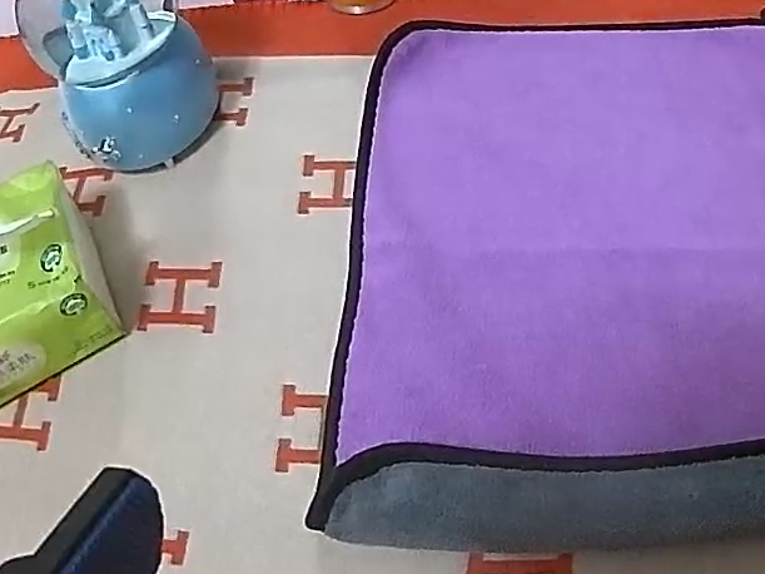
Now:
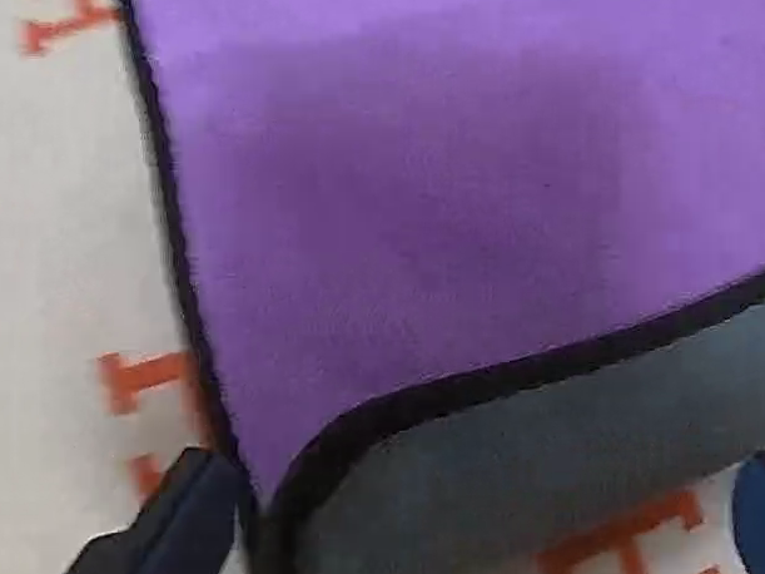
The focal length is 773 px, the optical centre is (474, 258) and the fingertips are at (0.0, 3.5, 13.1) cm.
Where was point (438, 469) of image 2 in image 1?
[414, 488]
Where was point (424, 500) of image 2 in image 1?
[401, 501]
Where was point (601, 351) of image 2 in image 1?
[543, 463]
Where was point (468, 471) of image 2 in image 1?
[431, 496]
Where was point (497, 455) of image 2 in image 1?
[451, 494]
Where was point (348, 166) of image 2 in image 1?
[448, 327]
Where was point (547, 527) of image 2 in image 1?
[470, 541]
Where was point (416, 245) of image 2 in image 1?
[469, 377]
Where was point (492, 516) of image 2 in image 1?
[441, 522]
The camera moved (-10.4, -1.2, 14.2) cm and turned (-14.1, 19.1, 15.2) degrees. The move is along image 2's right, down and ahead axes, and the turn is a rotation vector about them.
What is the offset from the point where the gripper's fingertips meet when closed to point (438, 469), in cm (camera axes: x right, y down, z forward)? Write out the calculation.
Match in image 1: (414, 488)
Lens distortion: small
Without the rotation = (414, 488) rotated by (14.1, -19.1, -15.2) degrees = (190, 344)
Parallax in x = 190 - 438 = -248 px
Pixels from centre = 190 - 474 = -284 px
Depth = (focal length · move right - pixels from centre · move ahead) / parallax = (773 · (-10.4) - (-284) · 14.2) / (-248) = (-8039.2 - (-4032.8)) / (-248) = -4006.4 / (-248) = 16.2 cm
Right of the camera = (x - centre x) · depth / focal length = (438 - 474) · 16.2 / 773 = -0.8 cm
Down from the camera = (y - centre y) · depth / focal length = (469 - 258) · 16.2 / 773 = 4.4 cm
Offset = (right, down, depth) - fingertips = (-0.8, 4.4, 16.2) - (0.0, 3.5, 13.1) = (-0.8, 0.9, 3.1) cm
Between the fingers? no
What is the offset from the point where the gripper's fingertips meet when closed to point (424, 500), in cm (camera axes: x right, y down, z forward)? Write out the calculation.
Match in image 1: (401, 501)
Lens distortion: small
Without the rotation = (401, 501) rotated by (14.1, -19.1, -15.2) degrees = (181, 360)
Parallax in x = 181 - 424 = -243 px
Pixels from centre = 181 - 474 = -293 px
Depth = (focal length · move right - pixels from centre · move ahead) / parallax = (773 · (-10.4) - (-293) · 14.2) / (-243) = (-8039.2 - (-4160.6)) / (-243) = -3878.6 / (-243) = 16.0 cm
Right of the camera ≈ -1.1 cm
Down from the camera ≈ 5.2 cm
Offset = (right, down, depth) - fingertips = (-1.1, 5.2, 16.0) - (0.0, 3.5, 13.1) = (-1.1, 1.7, 2.9) cm
Between the fingers? no
